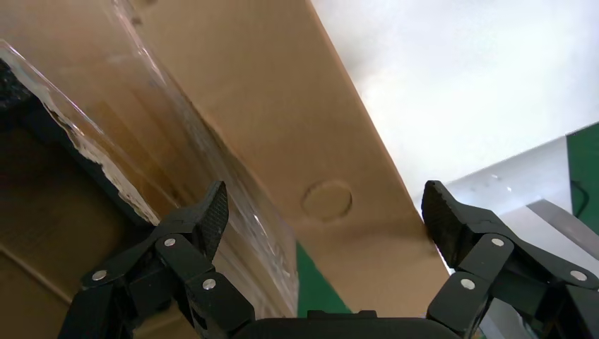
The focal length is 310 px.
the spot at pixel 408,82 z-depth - 34.8 cm.
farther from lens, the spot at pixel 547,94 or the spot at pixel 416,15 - The spot at pixel 547,94.
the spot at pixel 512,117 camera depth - 37.7 cm.
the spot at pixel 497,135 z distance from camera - 38.7 cm.
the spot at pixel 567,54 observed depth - 34.4 cm.
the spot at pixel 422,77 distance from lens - 34.6 cm.
